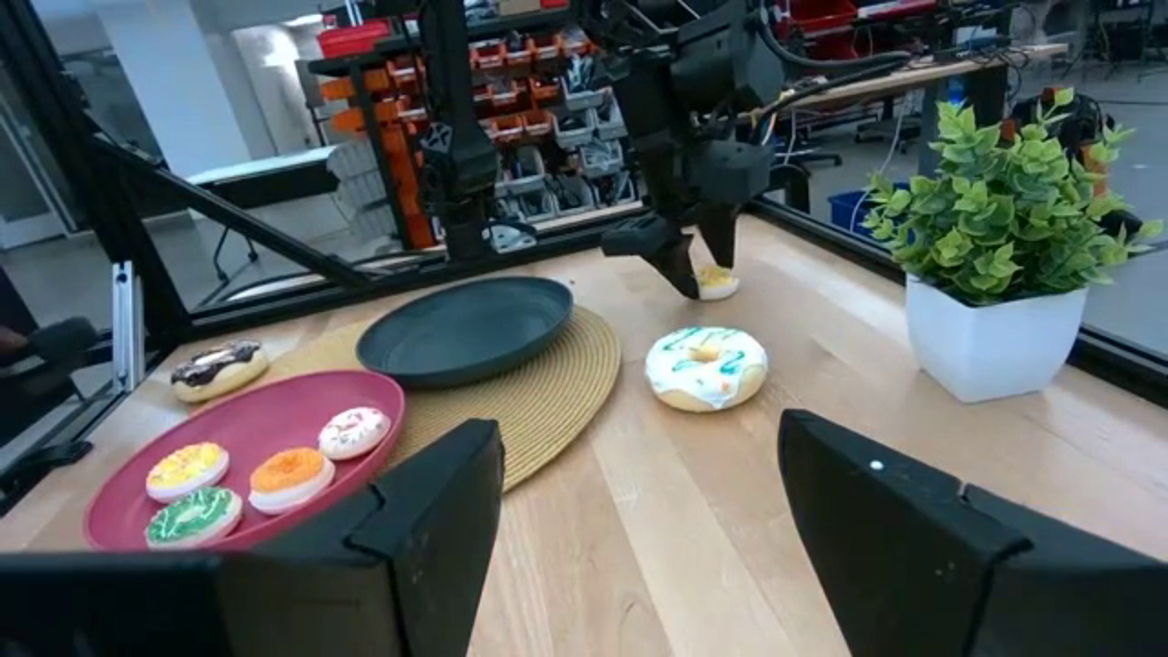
[request] Which of the plant and the dark plate at [464, 334] is the camera farther from?
[reply] the dark plate
[request] Estimate the white donut at [707, 358]'s real width, not how big it looks in the image. [cm]
[reply] 7.9 cm
[request] depth of the white donut at [707, 358]
[cm]
[reply] 39.8 cm
[request] need distance the dark plate at [464, 334] to the plant at [991, 230]
[cm]
[reply] 41.6 cm
